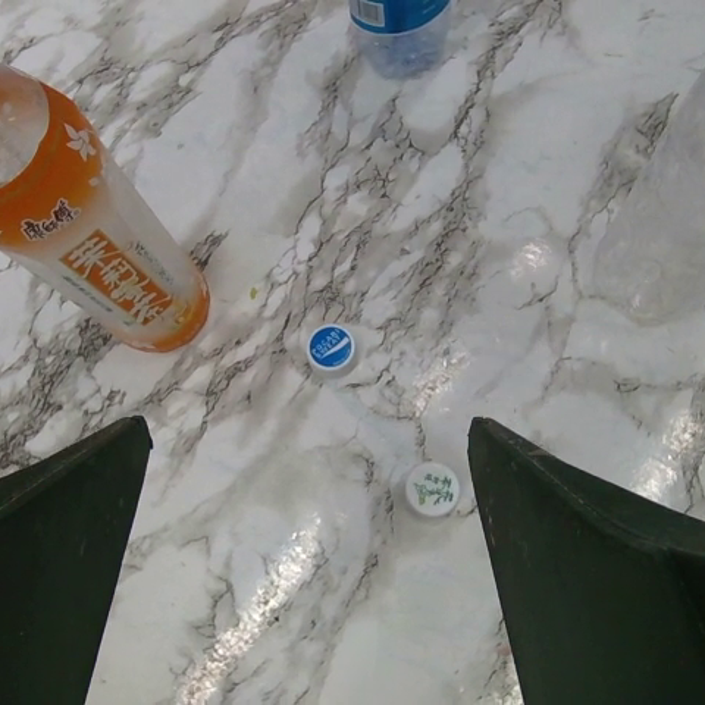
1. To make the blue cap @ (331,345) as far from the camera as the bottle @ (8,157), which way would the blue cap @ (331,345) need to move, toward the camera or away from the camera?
toward the camera
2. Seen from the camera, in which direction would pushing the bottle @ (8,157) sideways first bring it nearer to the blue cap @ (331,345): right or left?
right
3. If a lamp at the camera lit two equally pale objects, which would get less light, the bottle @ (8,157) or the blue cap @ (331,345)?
the blue cap
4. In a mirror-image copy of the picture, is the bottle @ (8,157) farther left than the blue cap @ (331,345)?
no
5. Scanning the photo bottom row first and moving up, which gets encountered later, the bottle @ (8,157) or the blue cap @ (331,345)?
the bottle
